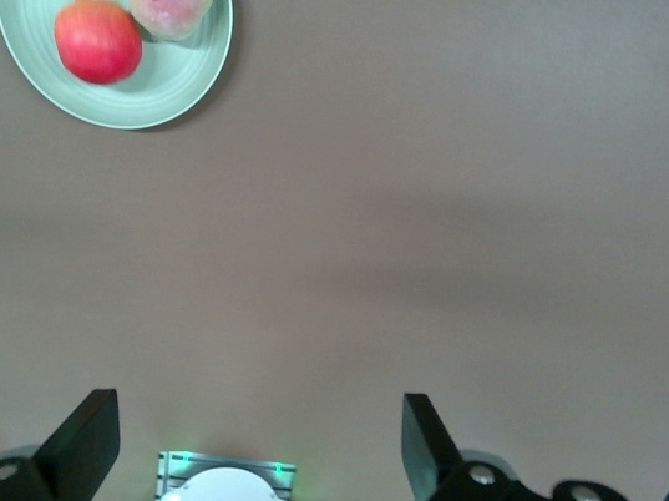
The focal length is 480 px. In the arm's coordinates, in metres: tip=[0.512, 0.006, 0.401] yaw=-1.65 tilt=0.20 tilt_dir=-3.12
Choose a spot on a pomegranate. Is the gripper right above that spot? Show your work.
Pomegranate: at (99, 40)
Where the gripper would land: (275, 169)
Gap right in the image ~ -0.137 m
Gap up in the image ~ 0.132 m
Image right, in the arm's axes = (cos(yaw), sin(yaw)) = (cos(-1.65), sin(-1.65)) = (-0.079, -0.997)
Image up, in the arm's axes = (-sin(yaw), cos(yaw)) = (0.997, -0.079)
Move = gap right * image right + gap up * image up = -0.137 * (-0.079, -0.997) + 0.132 * (0.997, -0.079) = (0.142, 0.126) m
Target = tip + move = (0.512, 0.006) + (0.142, 0.126) = (0.654, 0.132) m
Length of the move = sqrt(0.142**2 + 0.126**2) = 0.190 m
Lined up (within 0.02 m)? 0.190 >= 0.02, so no
